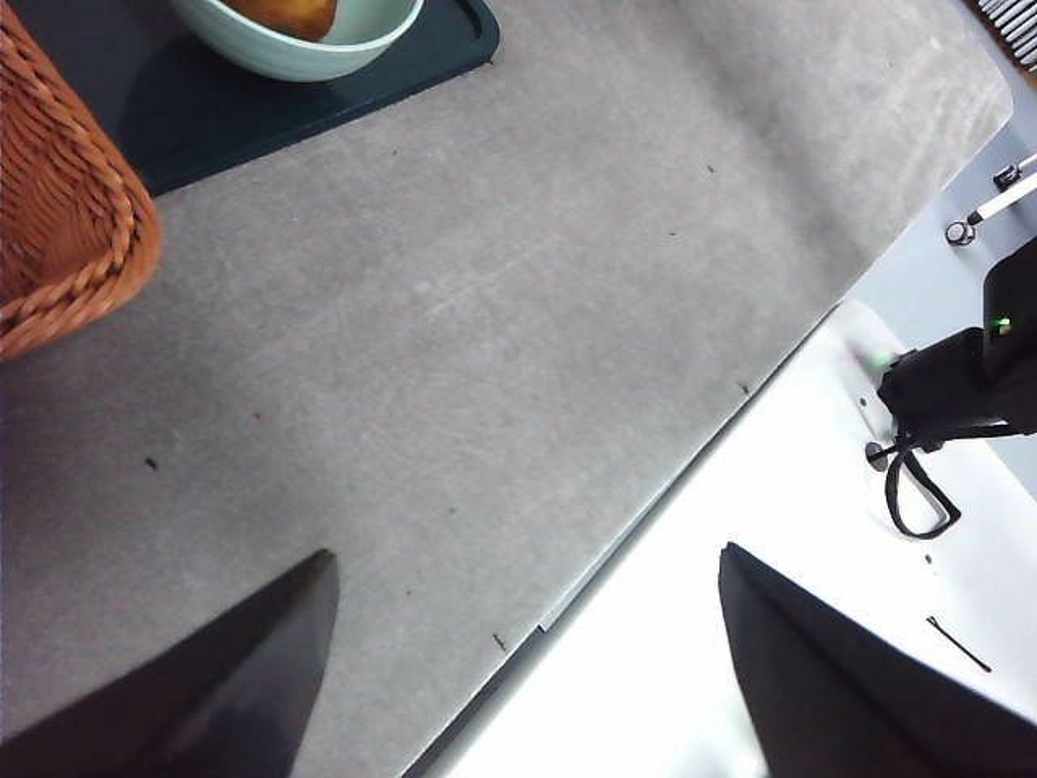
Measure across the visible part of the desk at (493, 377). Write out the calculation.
Physical span ≈ 25.3 cm
Endpoints: (262, 159), (638, 514)
Apparent span = √((638 - 262)² + (514 - 159)²) = 517 px
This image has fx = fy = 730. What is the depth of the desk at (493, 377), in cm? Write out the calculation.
Depth = focal length × physical span / apparent span = 730 × 25.3 / 517 = 35.7 cm
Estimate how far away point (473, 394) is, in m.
0.358
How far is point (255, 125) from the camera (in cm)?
34.6
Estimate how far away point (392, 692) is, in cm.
29.4
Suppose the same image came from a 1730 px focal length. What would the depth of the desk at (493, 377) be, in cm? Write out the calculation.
Depth = focal length × physical span / apparent span = 1730 × 25.3 / 517 = 84.7 cm
